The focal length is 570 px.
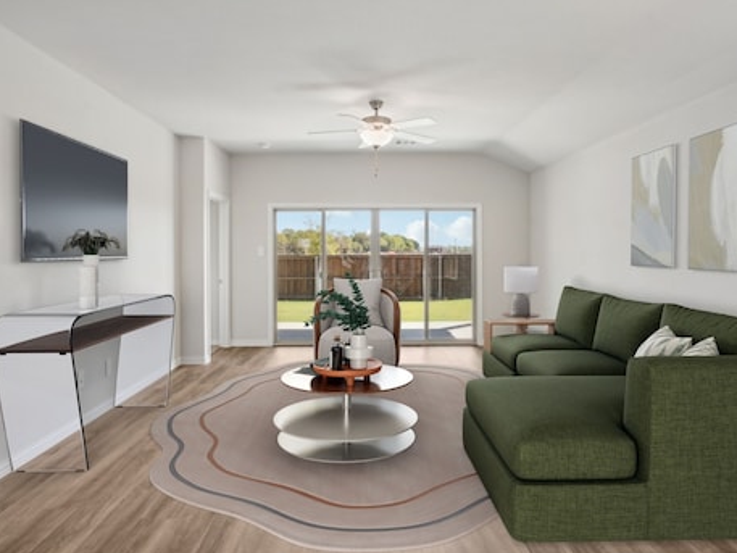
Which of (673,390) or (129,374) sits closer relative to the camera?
(673,390)

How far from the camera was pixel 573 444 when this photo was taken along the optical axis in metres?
2.44

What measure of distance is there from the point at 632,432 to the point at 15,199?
3539mm

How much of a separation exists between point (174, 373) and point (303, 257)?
235 cm

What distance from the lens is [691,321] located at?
345 cm

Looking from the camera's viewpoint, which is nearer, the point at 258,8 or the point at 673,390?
the point at 673,390

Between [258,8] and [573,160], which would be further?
[573,160]

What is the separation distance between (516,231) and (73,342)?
5614 millimetres

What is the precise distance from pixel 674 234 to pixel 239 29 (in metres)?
3.27

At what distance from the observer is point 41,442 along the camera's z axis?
3676 millimetres

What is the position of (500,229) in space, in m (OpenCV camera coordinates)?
(1.74, -0.61, 7.43)

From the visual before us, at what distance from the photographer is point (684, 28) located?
298 centimetres

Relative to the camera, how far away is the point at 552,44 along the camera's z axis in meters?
3.46

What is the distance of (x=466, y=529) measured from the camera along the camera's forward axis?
2597mm

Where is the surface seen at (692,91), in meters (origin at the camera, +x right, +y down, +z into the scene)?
(2.14, -1.22, 3.68)

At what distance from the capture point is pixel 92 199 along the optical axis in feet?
13.6

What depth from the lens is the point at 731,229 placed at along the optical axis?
341 cm

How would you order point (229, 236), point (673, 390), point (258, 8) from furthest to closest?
point (229, 236), point (258, 8), point (673, 390)

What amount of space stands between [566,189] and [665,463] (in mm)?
4306

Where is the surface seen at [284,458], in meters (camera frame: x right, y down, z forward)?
(-0.50, 1.10, 3.49)

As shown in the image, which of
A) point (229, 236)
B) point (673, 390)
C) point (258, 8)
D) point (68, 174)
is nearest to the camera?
point (673, 390)

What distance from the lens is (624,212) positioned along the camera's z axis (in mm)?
4877

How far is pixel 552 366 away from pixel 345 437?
5.15ft
